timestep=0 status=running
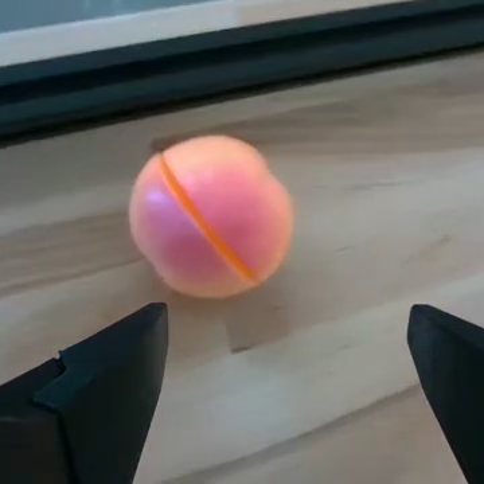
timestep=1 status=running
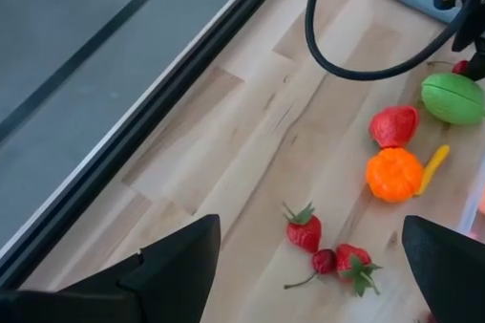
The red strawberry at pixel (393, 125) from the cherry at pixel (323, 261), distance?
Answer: 5.8 in
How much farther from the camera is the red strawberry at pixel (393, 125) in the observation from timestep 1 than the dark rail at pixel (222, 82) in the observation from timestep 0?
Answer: 5.5 in
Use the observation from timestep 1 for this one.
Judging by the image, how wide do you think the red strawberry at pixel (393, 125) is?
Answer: 1.8 in
